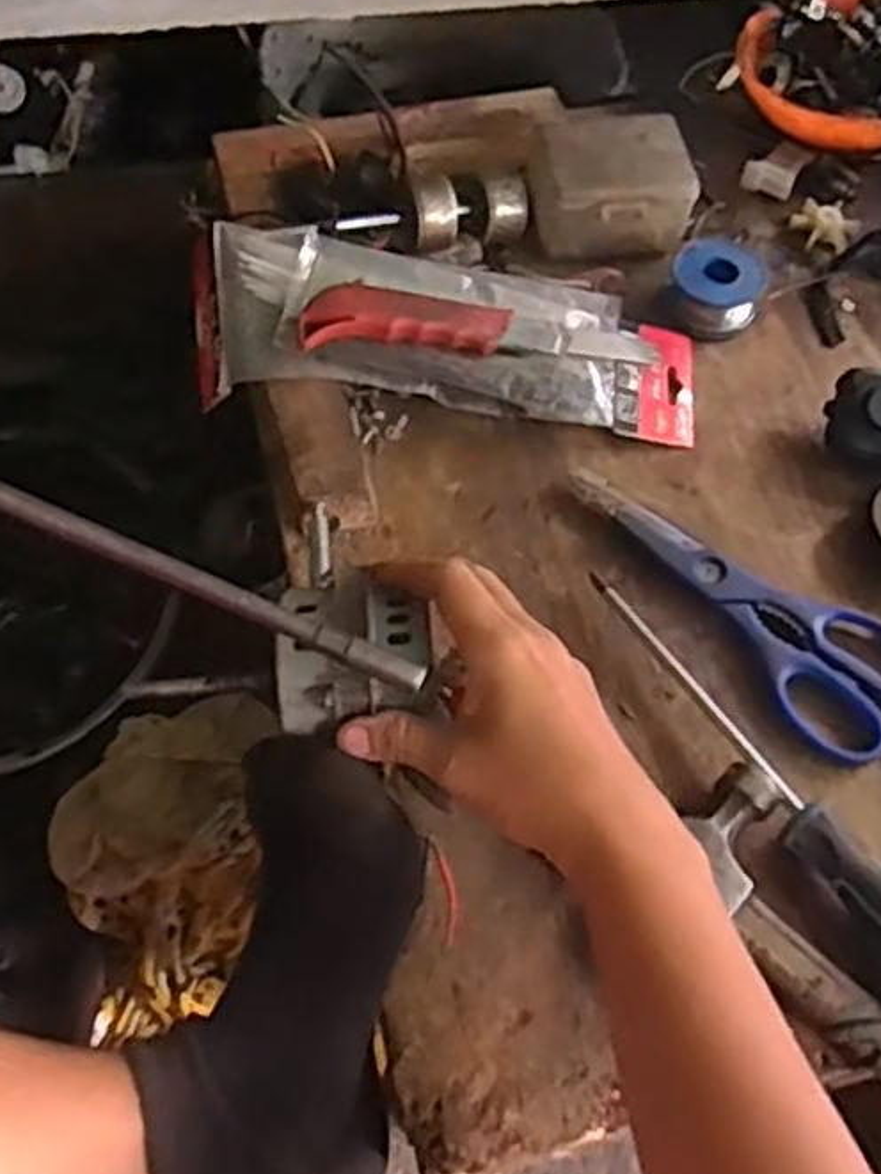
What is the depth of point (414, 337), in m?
0.598
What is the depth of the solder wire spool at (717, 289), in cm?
65.5
